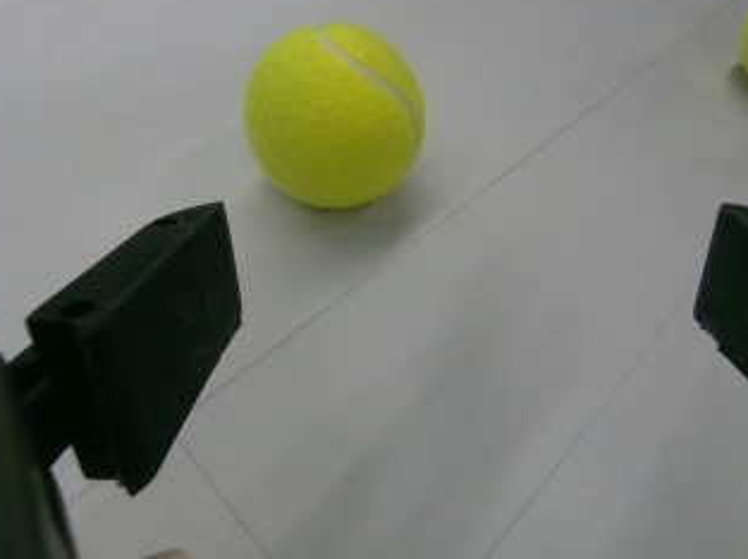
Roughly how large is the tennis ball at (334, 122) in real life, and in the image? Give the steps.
Physical span ≈ 6.2 cm
Endpoints: (334, 25), (334, 206)
Span in the image = 206 - 25 = 181 px
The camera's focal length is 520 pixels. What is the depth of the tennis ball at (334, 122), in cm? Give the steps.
Distance from the camera = focal length · physical span / span in the image = 520 · 6.2 / 181 = 17.8 cm
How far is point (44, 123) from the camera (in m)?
0.227
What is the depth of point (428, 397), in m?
0.169
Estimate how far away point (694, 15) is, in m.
0.343
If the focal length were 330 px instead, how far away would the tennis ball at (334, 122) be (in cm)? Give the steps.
Distance from the camera = focal length · physical span / span in the image = 330 · 6.2 / 181 = 11.3 cm
